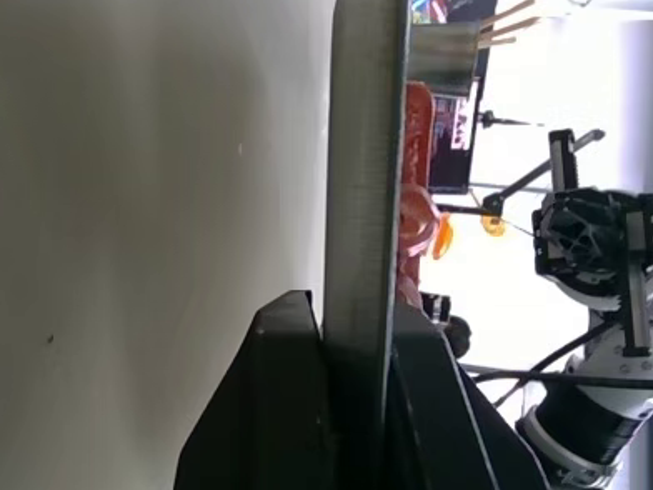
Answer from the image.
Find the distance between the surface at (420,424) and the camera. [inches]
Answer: 2.5 inches
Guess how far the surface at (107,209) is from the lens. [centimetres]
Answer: 9.6 centimetres
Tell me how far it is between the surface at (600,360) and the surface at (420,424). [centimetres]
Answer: 38.3 centimetres
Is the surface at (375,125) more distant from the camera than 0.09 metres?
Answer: no
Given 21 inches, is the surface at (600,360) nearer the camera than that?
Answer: yes
